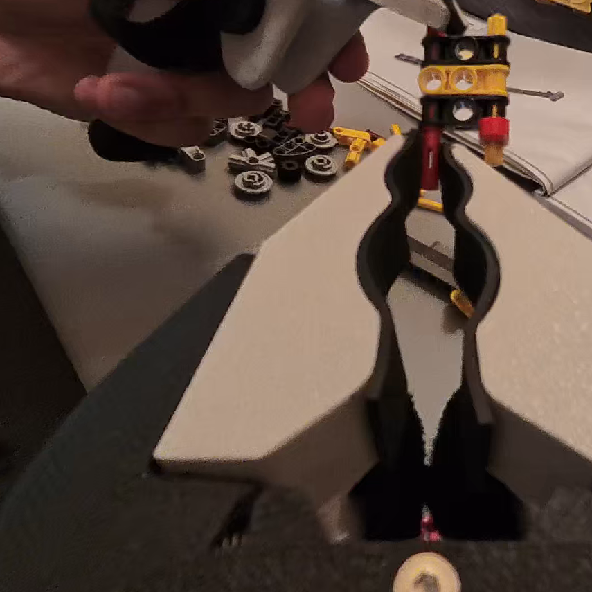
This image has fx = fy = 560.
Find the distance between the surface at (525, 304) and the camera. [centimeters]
8.0 cm
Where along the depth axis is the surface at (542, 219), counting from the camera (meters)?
0.095 m
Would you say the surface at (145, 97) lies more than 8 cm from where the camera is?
yep
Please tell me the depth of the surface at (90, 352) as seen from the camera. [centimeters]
23.5 cm
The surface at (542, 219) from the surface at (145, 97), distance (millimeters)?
155 mm
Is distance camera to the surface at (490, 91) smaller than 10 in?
yep
